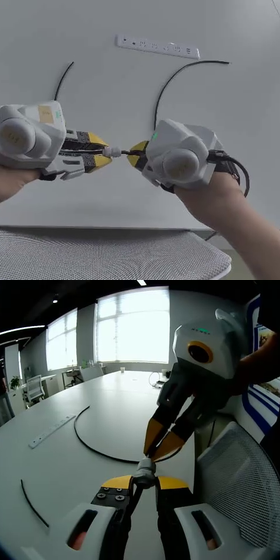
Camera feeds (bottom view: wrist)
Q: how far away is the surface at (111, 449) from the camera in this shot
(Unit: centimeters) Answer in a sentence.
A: Along the camera's viewing axis, the surface at (111, 449) is 38.4 cm out.
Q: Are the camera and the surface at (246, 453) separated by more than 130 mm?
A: yes
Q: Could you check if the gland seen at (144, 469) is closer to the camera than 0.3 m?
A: yes
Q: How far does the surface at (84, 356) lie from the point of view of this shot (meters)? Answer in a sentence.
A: Measured from the camera, the surface at (84, 356) is 2.665 m away.
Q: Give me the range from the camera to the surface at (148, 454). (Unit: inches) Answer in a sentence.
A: From where the picture was taken, the surface at (148, 454) is about 6.3 in away.
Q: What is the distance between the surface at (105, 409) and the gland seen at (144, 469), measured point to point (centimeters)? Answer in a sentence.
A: The direct distance between the surface at (105, 409) and the gland seen at (144, 469) works out to 56.9 cm.
